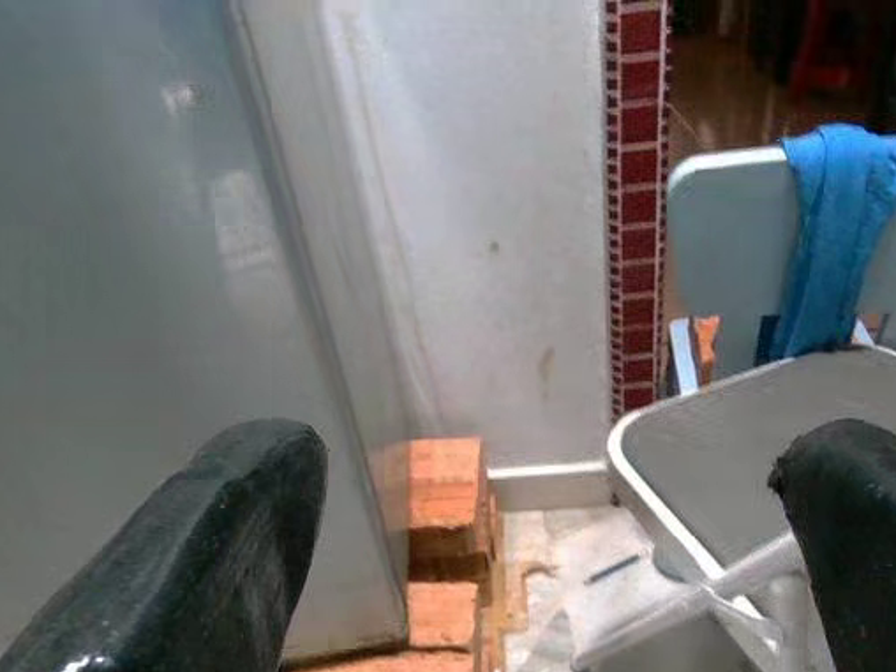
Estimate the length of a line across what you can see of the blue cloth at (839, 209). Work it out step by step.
Physical size ≈ 23.8 cm
Edges: (828, 348), (847, 126)
Apparent size = sqrt((847 - 828)^2 + (348 - 126)^2) = 223 px
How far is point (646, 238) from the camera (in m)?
0.94
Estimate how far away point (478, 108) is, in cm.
87.9
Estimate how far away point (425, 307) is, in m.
1.04
